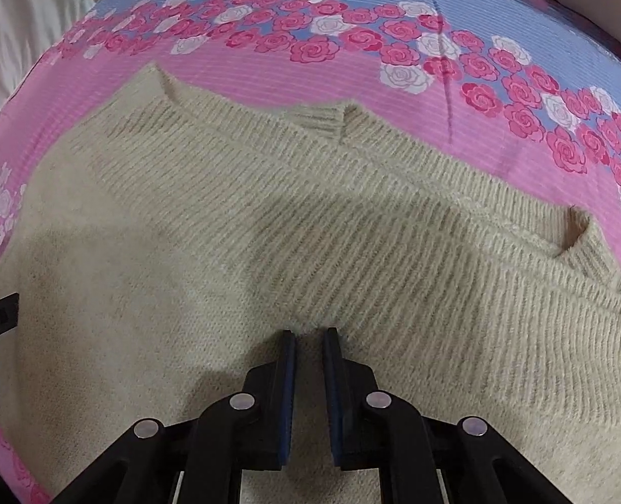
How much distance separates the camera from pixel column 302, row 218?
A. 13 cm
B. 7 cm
A
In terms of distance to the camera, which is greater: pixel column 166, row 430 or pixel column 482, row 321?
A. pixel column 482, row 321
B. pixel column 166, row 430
A
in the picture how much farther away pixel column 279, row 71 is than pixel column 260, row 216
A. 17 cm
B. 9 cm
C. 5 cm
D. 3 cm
C
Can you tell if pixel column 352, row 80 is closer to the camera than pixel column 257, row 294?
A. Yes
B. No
B
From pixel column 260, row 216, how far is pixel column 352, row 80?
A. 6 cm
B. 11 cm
B
